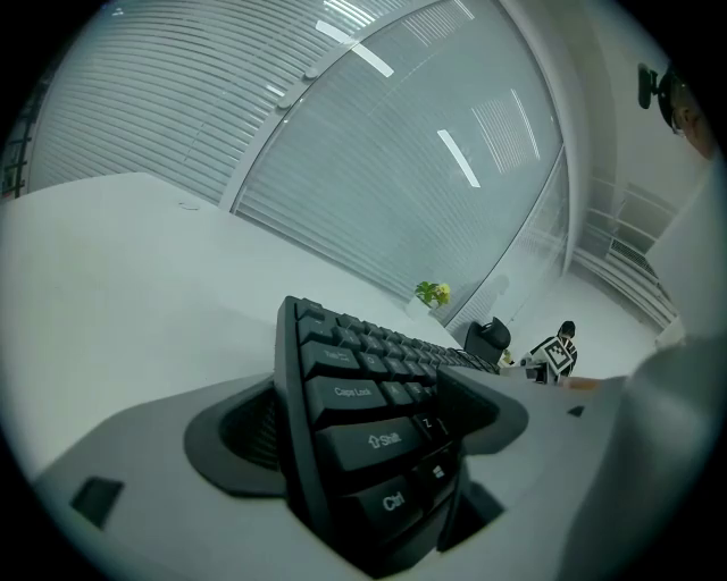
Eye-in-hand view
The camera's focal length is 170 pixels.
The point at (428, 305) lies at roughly 55.1 centimetres from the camera.
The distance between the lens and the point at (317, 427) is 6.1 centimetres.
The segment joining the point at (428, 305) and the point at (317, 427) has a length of 54.4 centimetres.
